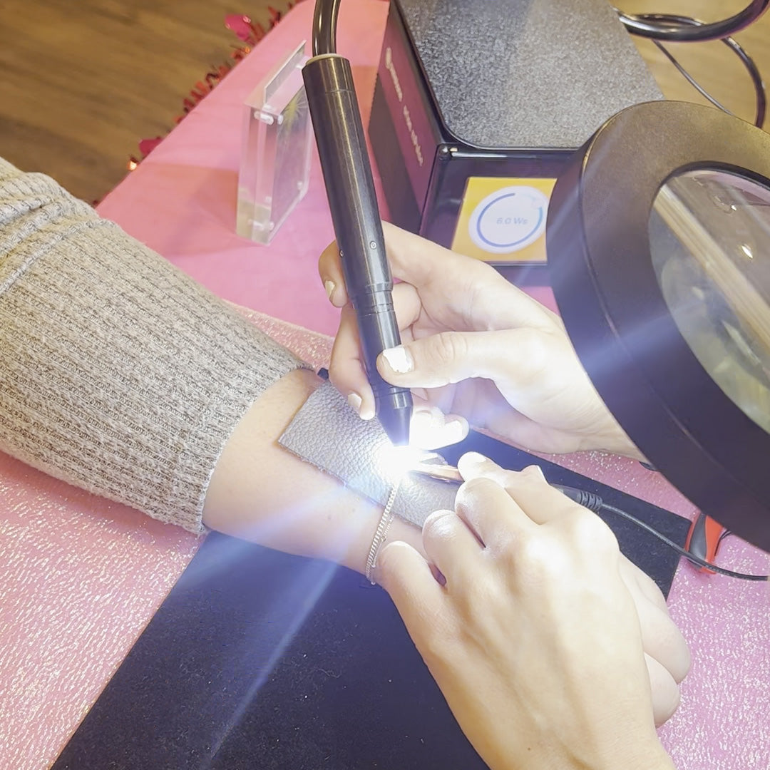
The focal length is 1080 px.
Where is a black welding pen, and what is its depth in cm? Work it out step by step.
Location: (357, 225)
Edge pixels: (324, 56), (401, 444)
Apparent span = √((401 - 324)² + (444 - 56)²) = 396 px
Physical span ≈ 16.0 cm
Depth = focal length × physical span / apparent span = 1080 × 16.0 / 396 = 43.6 cm
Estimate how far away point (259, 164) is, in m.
0.557
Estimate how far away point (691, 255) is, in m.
0.351
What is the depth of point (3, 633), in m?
0.452
